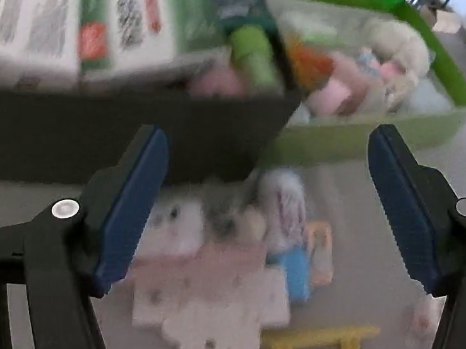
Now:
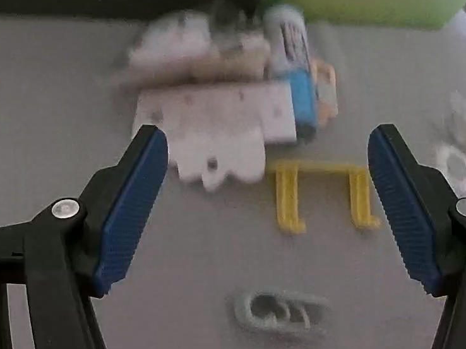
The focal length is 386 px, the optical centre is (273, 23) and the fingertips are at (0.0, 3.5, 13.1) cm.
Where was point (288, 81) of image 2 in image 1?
[282, 265]
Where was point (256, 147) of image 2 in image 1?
[252, 330]
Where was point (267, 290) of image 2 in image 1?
out of view
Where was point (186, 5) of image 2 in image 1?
[177, 182]
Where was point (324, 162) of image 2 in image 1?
[317, 332]
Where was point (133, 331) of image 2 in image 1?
out of view
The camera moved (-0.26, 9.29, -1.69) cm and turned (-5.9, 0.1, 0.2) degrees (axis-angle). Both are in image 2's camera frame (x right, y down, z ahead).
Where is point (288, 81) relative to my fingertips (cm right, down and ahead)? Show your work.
Same point in image 1: (282, 265)
Lens distortion: too large to triangulate
Estimated depth ~ 24.4 cm
Right of the camera = (x - centre x) * depth / focal length = (288 - 273) * 24.4 / 386 = 0.9 cm
Down from the camera = (y - centre y) * depth / focal length = (81 - 23) * 24.4 / 386 = 3.7 cm
From the fingertips = (right, down, depth) - fingertips = (0.9, 3.7, 24.4) - (0.0, 3.5, 13.1) = (0.9, 0.2, 11.3) cm
Would closing now pinch that exact spot? no
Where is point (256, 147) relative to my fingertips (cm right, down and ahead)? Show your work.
Same point in image 1: (252, 330)
Lens distortion: too large to triangulate
Estimated depth ~ 20.9 cm
Right of the camera ~ -0.9 cm
Down from the camera ~ 7.0 cm
From the fingertips = (right, down, depth) - fingertips = (-0.9, 7.0, 20.9) - (0.0, 3.5, 13.1) = (-0.9, 3.5, 7.8) cm
Would closing now pinch that exact spot? no
